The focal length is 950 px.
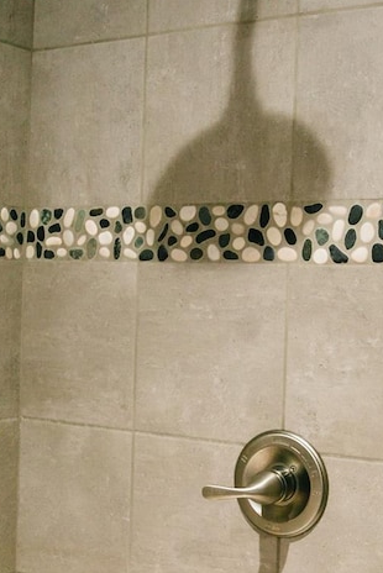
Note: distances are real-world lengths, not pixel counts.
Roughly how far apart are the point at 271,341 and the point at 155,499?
1.21 ft

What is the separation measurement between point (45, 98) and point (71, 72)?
0.08 metres

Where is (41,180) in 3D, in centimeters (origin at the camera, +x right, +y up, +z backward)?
(-29, 20, -185)

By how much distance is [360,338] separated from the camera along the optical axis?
1464mm

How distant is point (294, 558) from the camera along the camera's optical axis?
1510 mm

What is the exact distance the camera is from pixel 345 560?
1.46 m

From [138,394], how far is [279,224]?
1.34ft

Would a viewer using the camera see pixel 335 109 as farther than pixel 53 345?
No

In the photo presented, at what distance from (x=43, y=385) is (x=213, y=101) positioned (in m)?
0.63

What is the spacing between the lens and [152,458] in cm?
168

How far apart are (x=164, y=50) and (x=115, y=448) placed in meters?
0.72

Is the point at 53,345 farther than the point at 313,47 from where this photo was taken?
Yes

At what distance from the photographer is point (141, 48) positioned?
1722 millimetres

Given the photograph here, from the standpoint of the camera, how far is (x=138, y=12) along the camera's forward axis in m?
1.73

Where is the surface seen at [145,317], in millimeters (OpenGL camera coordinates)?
(-83, -57, -1695)

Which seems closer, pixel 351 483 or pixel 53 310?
pixel 351 483

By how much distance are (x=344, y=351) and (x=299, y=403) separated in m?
0.12

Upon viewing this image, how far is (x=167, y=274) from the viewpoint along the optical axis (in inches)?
65.8

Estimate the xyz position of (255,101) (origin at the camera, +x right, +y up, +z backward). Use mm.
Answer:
(106, 307, -1586)

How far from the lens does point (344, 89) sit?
1.50 m

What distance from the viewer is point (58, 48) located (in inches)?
72.4
